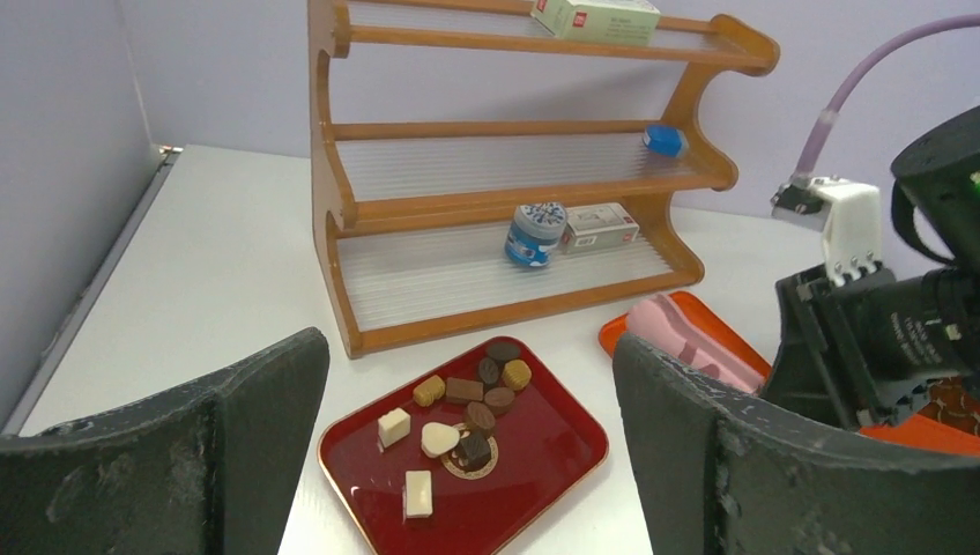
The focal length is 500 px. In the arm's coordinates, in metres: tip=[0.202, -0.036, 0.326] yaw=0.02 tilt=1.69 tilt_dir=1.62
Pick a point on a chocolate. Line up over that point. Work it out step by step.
Chocolate: pixel (463, 390)
Going straight down, the gripper lands: below the picture
Gap right in the picture ~ 0.052 m
Gap up in the picture ~ 0.185 m
Picture right, in the arm's axes = (cos(yaw), sin(yaw)) = (cos(0.02), sin(0.02)) = (1.000, 0.020)
Picture up, in the arm's axes = (-sin(yaw), cos(yaw)) = (-0.020, 1.000)
Move = gap right * picture right + gap up * picture up = 0.052 * (1.000, 0.020) + 0.185 * (-0.020, 1.000) = (0.048, 0.186) m
Target = tip + move = (0.202, -0.036) + (0.048, 0.186) = (0.250, 0.150) m
Length of the move = sqrt(0.048**2 + 0.186**2) = 0.192 m
Already lined up (within 0.02 m)? 0.192 >= 0.02, so no
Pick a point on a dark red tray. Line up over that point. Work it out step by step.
Dark red tray: pixel (552, 444)
Going straight down, the gripper lands: below the picture
Gap right in the picture ~ 0.146 m
Gap up in the picture ~ 0.147 m
Picture right, in the arm's axes = (cos(yaw), sin(yaw)) = (cos(0.02), sin(0.02)) = (1.000, 0.020)
Picture up, in the arm's axes = (-sin(yaw), cos(yaw)) = (-0.020, 1.000)
Move = gap right * picture right + gap up * picture up = 0.146 * (1.000, 0.020) + 0.147 * (-0.020, 1.000) = (0.143, 0.150) m
Target = tip + move = (0.202, -0.036) + (0.143, 0.150) = (0.345, 0.114) m
Length of the move = sqrt(0.143**2 + 0.150**2) = 0.207 m
Already lined up (within 0.02 m)? 0.207 >= 0.02, so no
